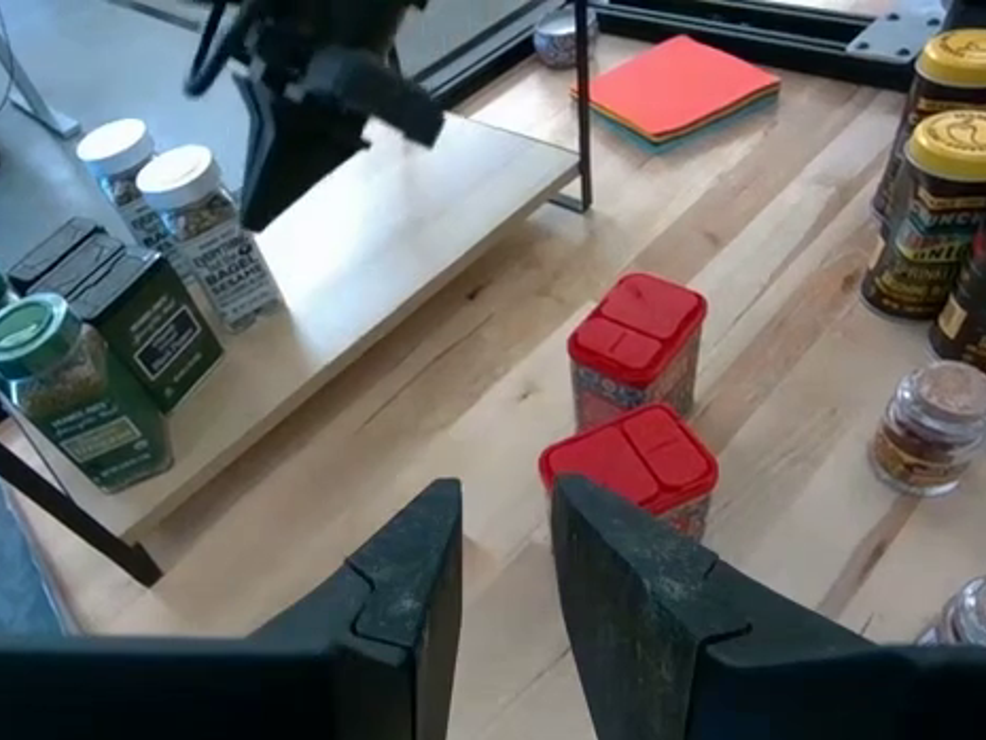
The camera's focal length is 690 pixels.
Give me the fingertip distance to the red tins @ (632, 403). From the end effector fingertips to the red tins @ (632, 403) it is 236 millimetres.
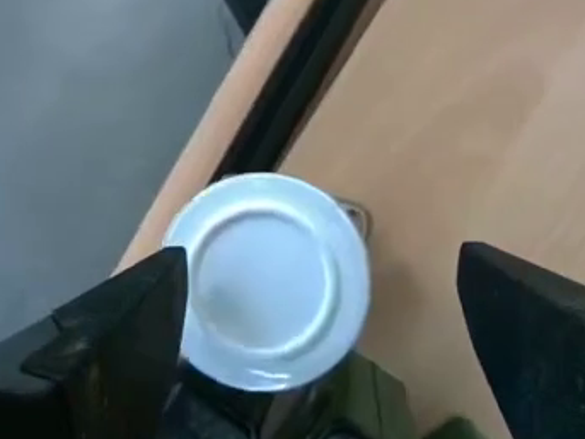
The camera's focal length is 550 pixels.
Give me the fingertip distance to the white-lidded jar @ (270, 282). From the end effector fingertips to the white-lidded jar @ (270, 282) it is 12 millimetres.
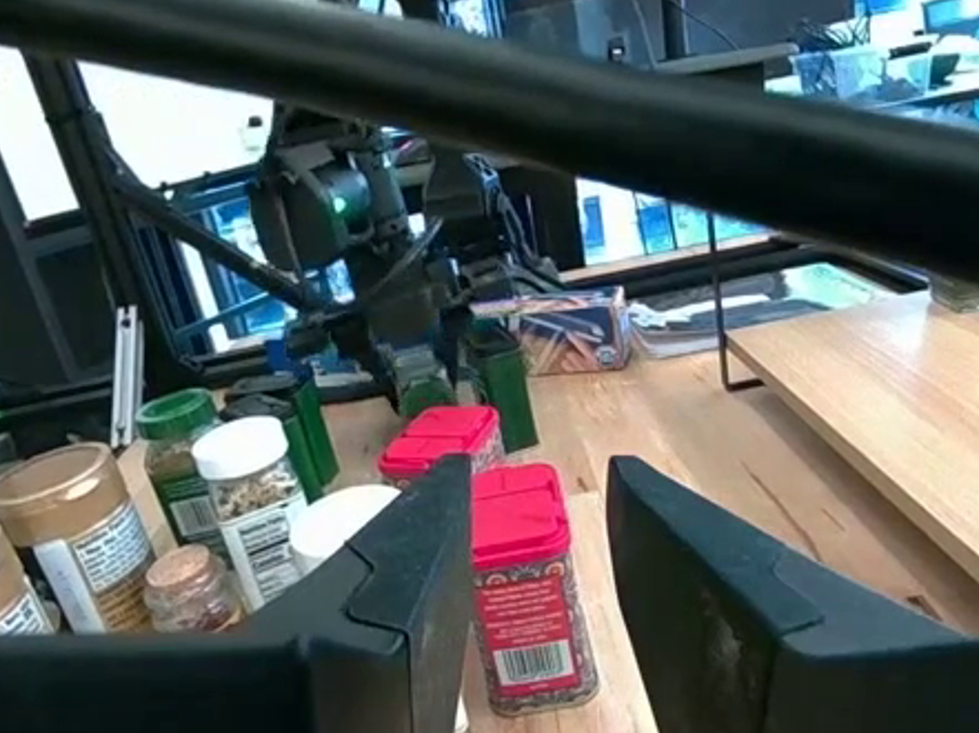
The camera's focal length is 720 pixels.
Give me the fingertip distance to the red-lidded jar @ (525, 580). From the end effector fingertips to the red-lidded jar @ (525, 580) it is 175 millimetres.
